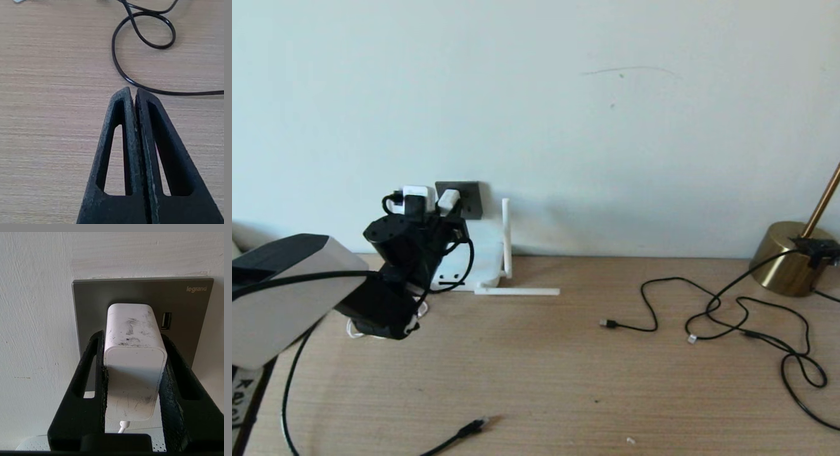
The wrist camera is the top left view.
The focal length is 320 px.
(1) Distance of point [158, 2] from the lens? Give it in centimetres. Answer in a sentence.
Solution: Looking through the camera, point [158, 2] is about 40.3 centimeters away.
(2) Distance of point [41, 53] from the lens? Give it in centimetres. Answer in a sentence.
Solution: Looking through the camera, point [41, 53] is about 34.0 centimeters away.
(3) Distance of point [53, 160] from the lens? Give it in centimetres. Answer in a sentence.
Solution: Looking through the camera, point [53, 160] is about 26.3 centimeters away.
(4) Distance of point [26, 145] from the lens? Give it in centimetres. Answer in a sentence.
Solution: Looking through the camera, point [26, 145] is about 27.1 centimeters away.
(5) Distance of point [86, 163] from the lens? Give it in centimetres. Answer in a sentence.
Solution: Looking through the camera, point [86, 163] is about 26.4 centimeters away.
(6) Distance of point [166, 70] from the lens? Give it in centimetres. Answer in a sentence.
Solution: Looking through the camera, point [166, 70] is about 33.4 centimeters away.
